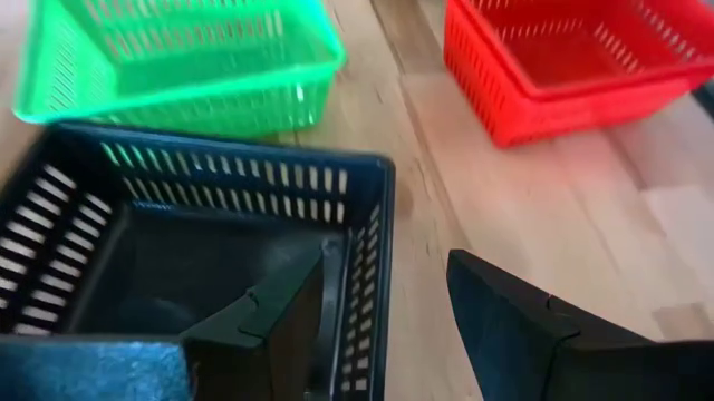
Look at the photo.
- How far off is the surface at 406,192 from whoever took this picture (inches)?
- 8.4 in
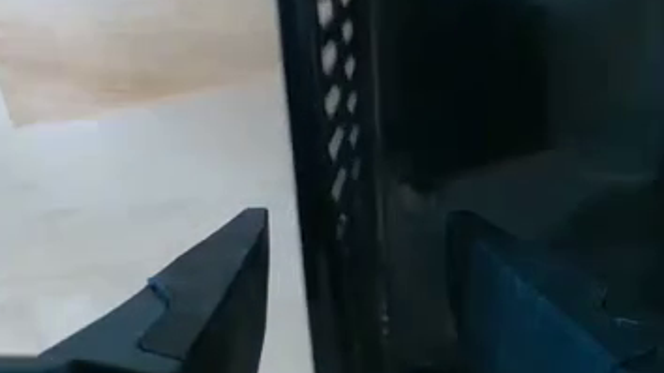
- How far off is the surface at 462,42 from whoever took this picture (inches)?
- 5.2 in
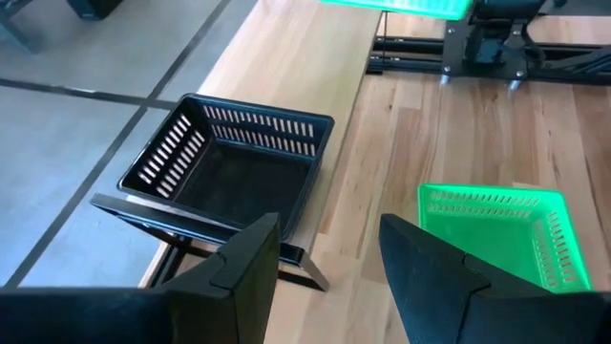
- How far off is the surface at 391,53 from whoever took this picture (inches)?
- 22.6 in
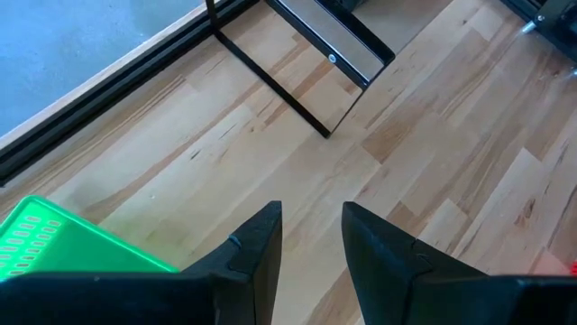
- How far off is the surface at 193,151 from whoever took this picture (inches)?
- 13.2 in
